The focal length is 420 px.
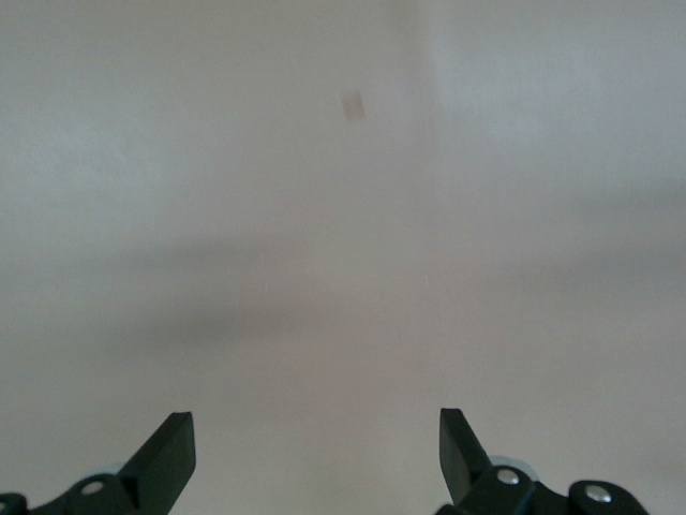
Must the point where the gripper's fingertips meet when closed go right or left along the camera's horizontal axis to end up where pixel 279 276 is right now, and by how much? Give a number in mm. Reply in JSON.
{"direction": "left", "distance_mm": 78}

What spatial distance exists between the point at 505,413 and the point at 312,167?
17.26 inches

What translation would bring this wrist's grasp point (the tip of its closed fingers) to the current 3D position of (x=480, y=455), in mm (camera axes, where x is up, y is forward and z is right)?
(8, -48, 48)

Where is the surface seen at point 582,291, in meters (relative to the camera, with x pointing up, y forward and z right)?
(-0.039, 0.554, 0.317)

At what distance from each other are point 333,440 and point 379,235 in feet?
1.014

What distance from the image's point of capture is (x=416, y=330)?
1.862 feet

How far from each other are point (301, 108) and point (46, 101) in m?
0.311

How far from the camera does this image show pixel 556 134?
509 mm

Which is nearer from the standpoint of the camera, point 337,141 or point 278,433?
point 337,141

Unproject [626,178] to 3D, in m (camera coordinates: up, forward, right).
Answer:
(0.106, 0.520, 0.354)

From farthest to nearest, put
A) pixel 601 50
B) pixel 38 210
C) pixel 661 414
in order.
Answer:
pixel 661 414, pixel 38 210, pixel 601 50

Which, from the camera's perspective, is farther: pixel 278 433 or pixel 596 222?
pixel 278 433

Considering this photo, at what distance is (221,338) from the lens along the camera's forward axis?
1.874 ft

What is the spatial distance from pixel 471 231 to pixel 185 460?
0.461 meters

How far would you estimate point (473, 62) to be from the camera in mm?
491

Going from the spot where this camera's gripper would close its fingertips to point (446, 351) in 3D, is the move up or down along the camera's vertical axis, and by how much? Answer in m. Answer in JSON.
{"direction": "down", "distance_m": 0.061}

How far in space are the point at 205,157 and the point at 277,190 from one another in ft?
0.320

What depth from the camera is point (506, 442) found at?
0.606m

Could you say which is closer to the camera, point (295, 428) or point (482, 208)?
point (482, 208)

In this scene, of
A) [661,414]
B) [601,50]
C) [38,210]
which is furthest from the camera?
[661,414]

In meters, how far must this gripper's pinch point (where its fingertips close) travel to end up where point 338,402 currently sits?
0.450

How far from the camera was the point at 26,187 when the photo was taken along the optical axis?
0.526 meters

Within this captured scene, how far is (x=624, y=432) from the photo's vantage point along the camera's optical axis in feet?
1.975

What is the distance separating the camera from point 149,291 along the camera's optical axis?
55.6 centimetres

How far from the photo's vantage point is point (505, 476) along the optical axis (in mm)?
103

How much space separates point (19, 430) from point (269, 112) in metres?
0.585

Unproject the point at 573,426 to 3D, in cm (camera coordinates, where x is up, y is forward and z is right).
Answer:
(-23.9, 60.0, 33.1)
